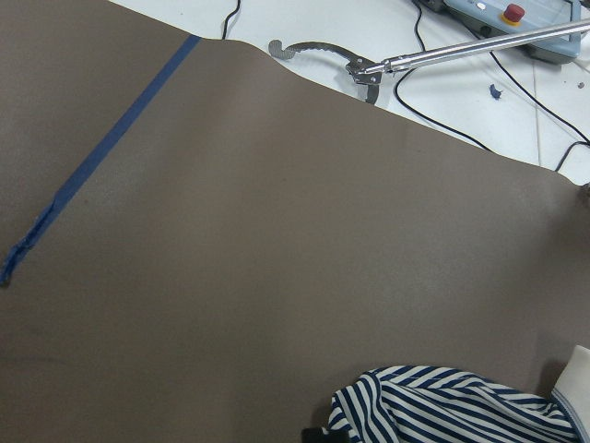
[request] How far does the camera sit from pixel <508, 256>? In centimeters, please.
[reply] Roughly 32 cm from the viewpoint.
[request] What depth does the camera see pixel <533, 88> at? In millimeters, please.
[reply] It's 653 mm away.
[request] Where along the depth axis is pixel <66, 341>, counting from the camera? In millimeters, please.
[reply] Around 221 mm.
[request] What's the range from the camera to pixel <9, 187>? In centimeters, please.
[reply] Estimated at 26 cm.
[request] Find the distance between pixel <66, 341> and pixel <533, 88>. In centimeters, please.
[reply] Estimated: 70 cm.
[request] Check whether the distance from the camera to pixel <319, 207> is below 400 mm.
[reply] yep
